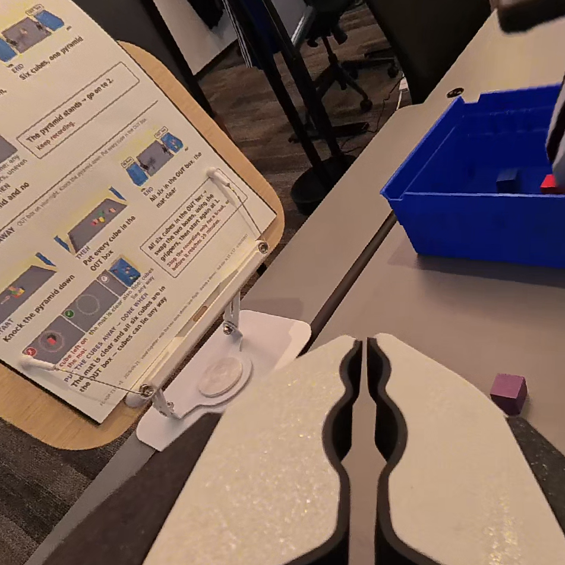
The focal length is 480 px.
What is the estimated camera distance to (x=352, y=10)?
482.0 cm

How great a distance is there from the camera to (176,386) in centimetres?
65.6

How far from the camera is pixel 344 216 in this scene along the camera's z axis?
2.584 feet

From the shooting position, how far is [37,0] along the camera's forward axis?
512 mm

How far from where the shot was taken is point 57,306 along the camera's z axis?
441mm

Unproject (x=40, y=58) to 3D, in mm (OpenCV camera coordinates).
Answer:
(-193, -176, 494)

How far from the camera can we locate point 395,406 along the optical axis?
93 mm

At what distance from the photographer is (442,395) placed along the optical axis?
9.4cm

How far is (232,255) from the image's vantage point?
52.8 cm

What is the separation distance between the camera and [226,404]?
0.584m
